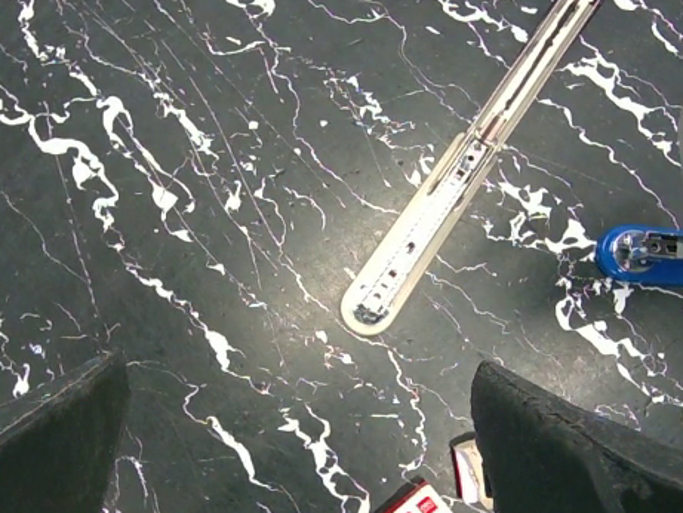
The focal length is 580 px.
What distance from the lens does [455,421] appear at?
1.238ft

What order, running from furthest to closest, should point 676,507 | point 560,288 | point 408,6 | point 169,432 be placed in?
1. point 408,6
2. point 560,288
3. point 169,432
4. point 676,507

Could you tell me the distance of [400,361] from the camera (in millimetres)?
383

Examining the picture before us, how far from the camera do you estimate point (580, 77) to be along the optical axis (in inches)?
16.60

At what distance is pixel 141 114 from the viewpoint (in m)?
0.408

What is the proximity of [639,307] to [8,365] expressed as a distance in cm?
42.5

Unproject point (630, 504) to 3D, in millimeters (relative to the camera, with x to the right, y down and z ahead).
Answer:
(38, 32, 76)

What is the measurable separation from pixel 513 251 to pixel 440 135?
9.3cm

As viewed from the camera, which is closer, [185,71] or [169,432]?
[169,432]

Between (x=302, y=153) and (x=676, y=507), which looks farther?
(x=302, y=153)

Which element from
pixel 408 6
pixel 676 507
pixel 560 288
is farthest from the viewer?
pixel 408 6

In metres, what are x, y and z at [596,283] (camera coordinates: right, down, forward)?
(0.169, 0.019, 0.396)

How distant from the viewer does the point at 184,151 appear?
404 mm

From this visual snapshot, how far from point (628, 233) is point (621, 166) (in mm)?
50

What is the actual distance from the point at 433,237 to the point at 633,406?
170 mm

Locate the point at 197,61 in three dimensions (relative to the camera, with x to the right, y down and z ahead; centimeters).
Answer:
(-10.2, -13.8, 41.6)

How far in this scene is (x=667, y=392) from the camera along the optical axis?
1.263 feet

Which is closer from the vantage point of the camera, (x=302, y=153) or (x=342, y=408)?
(x=342, y=408)

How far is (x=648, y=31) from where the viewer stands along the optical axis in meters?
0.429

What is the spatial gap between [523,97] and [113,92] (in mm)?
287

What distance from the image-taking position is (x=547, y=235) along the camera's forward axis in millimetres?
401

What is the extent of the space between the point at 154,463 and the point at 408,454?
0.166 metres

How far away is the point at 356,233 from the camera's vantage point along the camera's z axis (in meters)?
0.397
